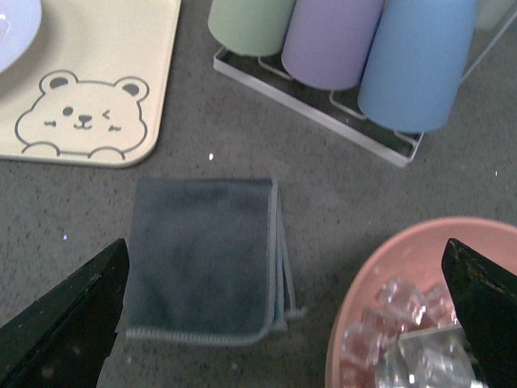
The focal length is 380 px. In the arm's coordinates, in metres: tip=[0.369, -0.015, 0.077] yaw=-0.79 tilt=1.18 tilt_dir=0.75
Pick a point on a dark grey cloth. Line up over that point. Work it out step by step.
Dark grey cloth: pixel (209, 275)
Where the gripper would land: (229, 373)
Gap right in the picture ≈ -0.017 m
Gap up in the picture ≈ 0.062 m
Picture right, in the arm's axes = (cos(yaw), sin(yaw)) = (cos(-0.79), sin(-0.79)) = (0.704, -0.710)
Picture up, in the arm's axes = (-sin(yaw), cos(yaw)) = (0.710, 0.704)
Move = gap right * picture right + gap up * picture up = -0.017 * (0.704, -0.710) + 0.062 * (0.710, 0.704) = (0.032, 0.056) m
Target = tip + move = (0.369, -0.015) + (0.032, 0.056) = (0.401, 0.041) m
Distance to move = sqrt(0.032^2 + 0.056^2) = 0.064 m
Lined up to begin with (within 0.02 m)? 0.064 >= 0.02, so no
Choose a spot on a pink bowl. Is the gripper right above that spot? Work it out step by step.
Pink bowl: pixel (410, 255)
Where the gripper would land: (229, 373)
Gap right in the picture ≈ 0.116 m
Gap up in the picture ≈ 0.064 m
Picture right, in the arm's axes = (cos(yaw), sin(yaw)) = (cos(-0.79), sin(-0.79)) = (0.704, -0.710)
Picture up, in the arm's axes = (-sin(yaw), cos(yaw)) = (0.710, 0.704)
Move = gap right * picture right + gap up * picture up = 0.116 * (0.704, -0.710) + 0.064 * (0.710, 0.704) = (0.127, -0.037) m
Target = tip + move = (0.369, -0.015) + (0.127, -0.037) = (0.496, -0.052) m
Distance to move = sqrt(0.127^2 + (-0.037)^2) = 0.132 m
Lined up (within 0.02 m)? 0.132 >= 0.02, so no
